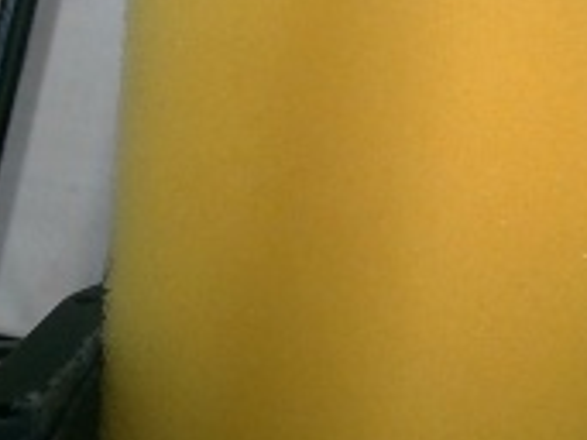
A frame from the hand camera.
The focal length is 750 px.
**Roughly how far is the point at 331,242 from the point at 568,63 in the actual scene?
A: 0.03 metres B: 0.09 metres C: 0.04 metres D: 0.06 metres**
A

**What's the camera's distance to the sponge at pixel 430,290?
A: 0.02 metres B: 0.04 metres C: 0.01 metres D: 0.07 metres**
D

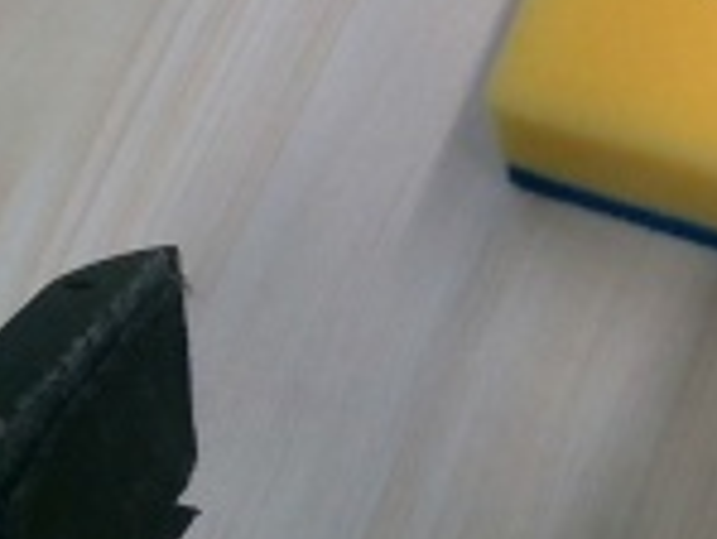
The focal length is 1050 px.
**Roughly how far is the point at 575,84 from the point at 507,300 in the actual scene?
A: 0.04 metres B: 0.03 metres**
A

**What's the camera's distance to the point at 575,84?
A: 0.08 metres B: 0.04 metres C: 0.15 metres**
C

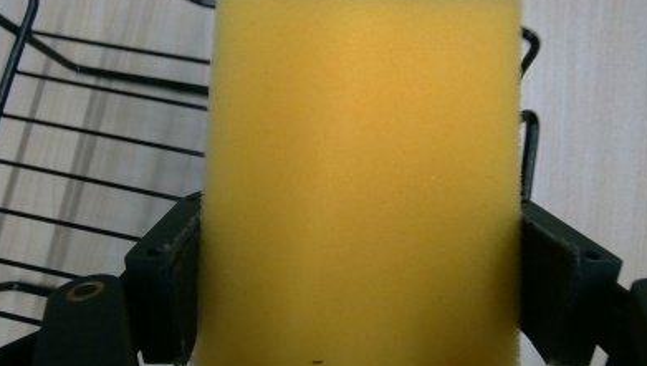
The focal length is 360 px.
**Roughly how far is the point at 19,164 from the sponge at pixel 363,187 in the actual scene?
A: 0.37 metres B: 0.17 metres**
B

**What's the camera's distance to the sponge at pixel 363,187?
A: 0.03 metres B: 0.07 metres C: 0.15 metres**
B

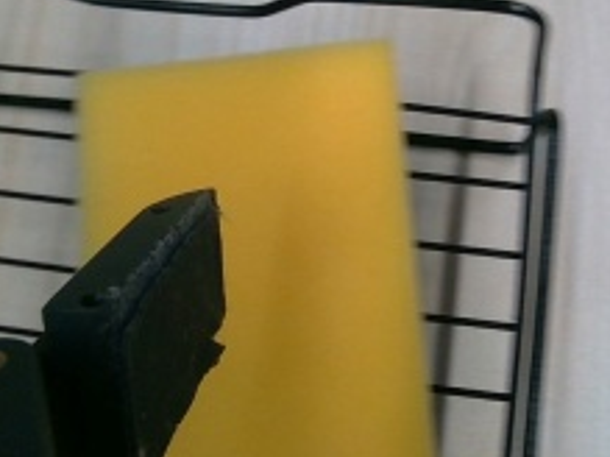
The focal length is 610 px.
**Roughly how far is the point at 424,165 from the point at 600,121 in the actual scene?
A: 0.03 metres B: 0.06 metres**
B

**What's the camera's distance to the point at 73,163?
A: 0.04 metres B: 0.12 metres C: 0.20 metres D: 0.07 metres**
C

